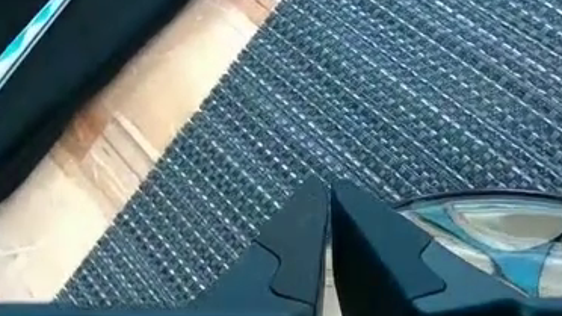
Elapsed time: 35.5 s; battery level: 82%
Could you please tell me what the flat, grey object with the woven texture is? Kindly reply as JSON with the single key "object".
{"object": "placemat"}
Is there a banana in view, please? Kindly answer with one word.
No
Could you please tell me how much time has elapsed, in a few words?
35.5 seconds
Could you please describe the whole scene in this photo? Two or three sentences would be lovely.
A dark grey woven placemat lies on a light wooden surface, with a shiny, colourfully patterned item partly in view at the lower right. Something black fills the upper left corner, along with a teal and white strip. The dark fingers of a gripper reach in from the bottom edge.
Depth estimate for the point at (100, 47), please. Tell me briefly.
That's 0.253 m.
